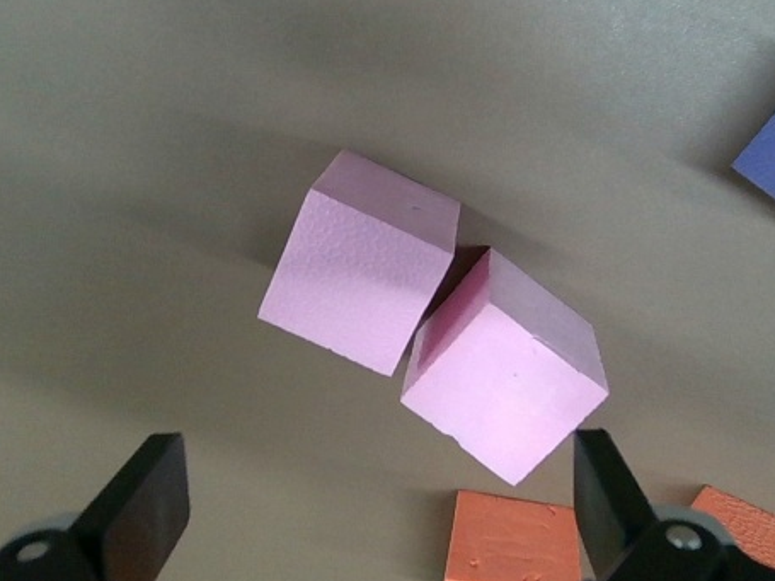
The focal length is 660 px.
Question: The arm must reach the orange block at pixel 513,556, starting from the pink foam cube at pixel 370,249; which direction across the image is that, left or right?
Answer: right

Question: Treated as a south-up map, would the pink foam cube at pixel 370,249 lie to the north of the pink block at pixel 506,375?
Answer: no

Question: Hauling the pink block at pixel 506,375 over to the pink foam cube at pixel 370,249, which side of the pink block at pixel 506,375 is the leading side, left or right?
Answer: left

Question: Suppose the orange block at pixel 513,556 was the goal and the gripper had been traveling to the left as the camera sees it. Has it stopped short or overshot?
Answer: overshot

